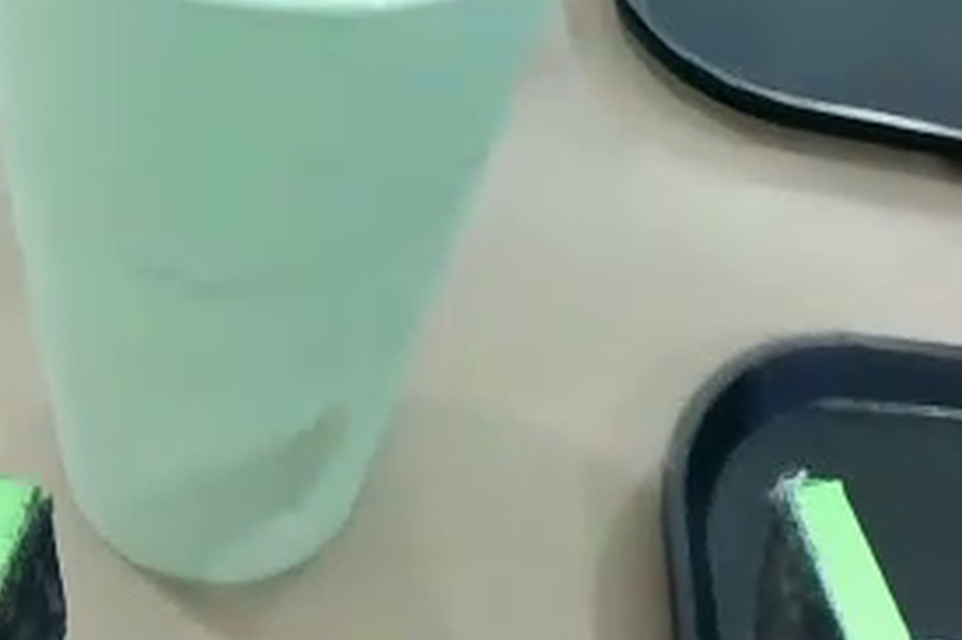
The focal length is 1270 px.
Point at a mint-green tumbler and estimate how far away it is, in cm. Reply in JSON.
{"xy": [271, 159], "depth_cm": 15.7}
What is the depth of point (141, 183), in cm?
16.2
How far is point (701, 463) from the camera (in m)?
0.286
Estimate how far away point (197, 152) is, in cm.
15.5
